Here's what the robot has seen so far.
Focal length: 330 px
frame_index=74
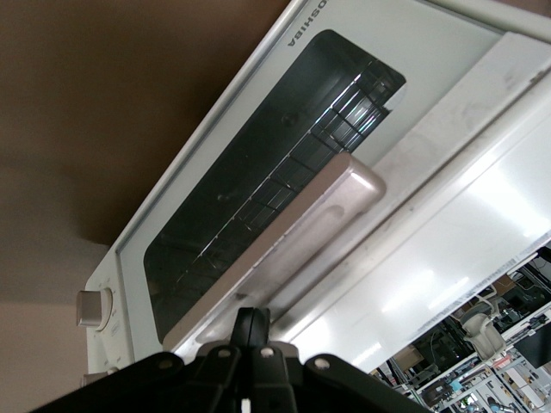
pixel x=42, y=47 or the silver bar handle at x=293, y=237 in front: the silver bar handle at x=293, y=237
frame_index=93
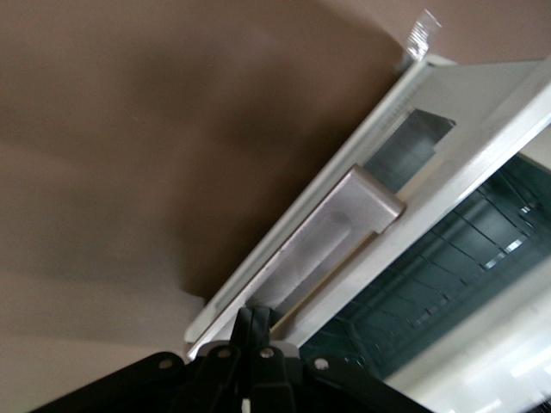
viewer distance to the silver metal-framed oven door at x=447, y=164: 6 inches
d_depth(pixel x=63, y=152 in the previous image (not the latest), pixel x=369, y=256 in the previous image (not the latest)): 5 inches
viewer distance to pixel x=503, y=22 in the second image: 11 inches
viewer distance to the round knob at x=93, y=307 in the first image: 11 inches
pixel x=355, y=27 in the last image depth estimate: 10 inches
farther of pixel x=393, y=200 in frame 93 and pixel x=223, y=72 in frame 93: pixel x=223, y=72 in frame 93
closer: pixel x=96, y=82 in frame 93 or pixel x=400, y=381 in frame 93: pixel x=400, y=381 in frame 93
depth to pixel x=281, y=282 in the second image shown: 8 inches
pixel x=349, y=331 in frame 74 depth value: 8 inches
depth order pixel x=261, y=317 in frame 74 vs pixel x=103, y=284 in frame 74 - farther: pixel x=103, y=284 in frame 74
